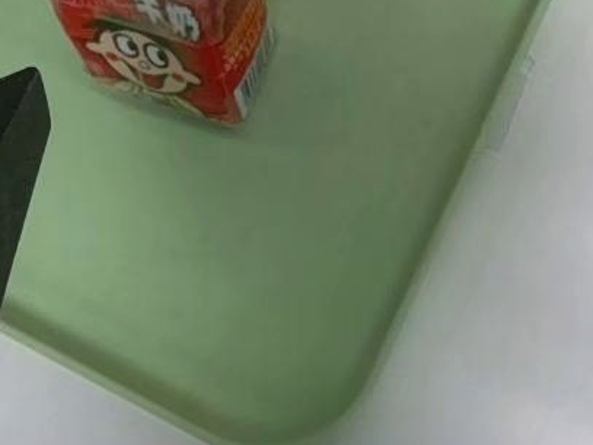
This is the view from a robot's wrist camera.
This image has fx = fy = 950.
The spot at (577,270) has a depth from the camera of 27.2 cm.
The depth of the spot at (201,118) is 29.1 cm.
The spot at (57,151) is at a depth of 29.6 cm.
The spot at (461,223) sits 27.8 cm from the camera.
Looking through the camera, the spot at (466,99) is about 28.0 cm away.
